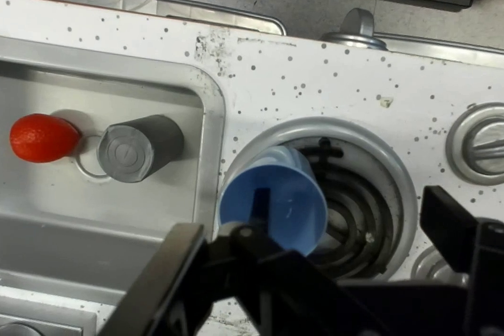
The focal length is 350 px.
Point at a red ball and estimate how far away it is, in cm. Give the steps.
Position in the image: (44, 138)
Edges: (40, 162), (48, 115)
Size in pixels = √((48 - 40)² + (162 - 115)²) = 48 px
Real size ≈ 3.9 cm
Distance = focal length × real size / size in pixels = 350 × 3.9 / 48 = 28.4 cm
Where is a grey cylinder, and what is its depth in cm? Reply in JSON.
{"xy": [141, 148], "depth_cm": 24.1}
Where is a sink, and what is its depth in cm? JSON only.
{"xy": [214, 136], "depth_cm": 22.7}
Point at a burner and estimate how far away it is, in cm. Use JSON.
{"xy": [407, 208], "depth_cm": 21.8}
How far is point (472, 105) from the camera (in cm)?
21.2
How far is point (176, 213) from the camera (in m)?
0.32
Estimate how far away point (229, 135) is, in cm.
22.9
